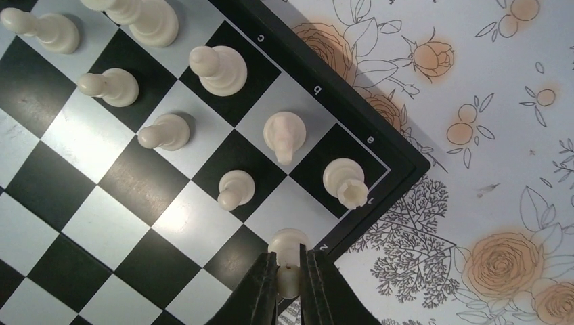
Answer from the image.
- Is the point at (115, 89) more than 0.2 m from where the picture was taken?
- no
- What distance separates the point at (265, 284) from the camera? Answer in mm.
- 70 mm
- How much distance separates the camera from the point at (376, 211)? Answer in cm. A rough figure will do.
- 13 cm
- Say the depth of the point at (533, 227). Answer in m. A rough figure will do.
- 0.15 m
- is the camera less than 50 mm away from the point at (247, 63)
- no
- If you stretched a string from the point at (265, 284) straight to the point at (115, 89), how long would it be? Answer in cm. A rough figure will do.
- 10 cm
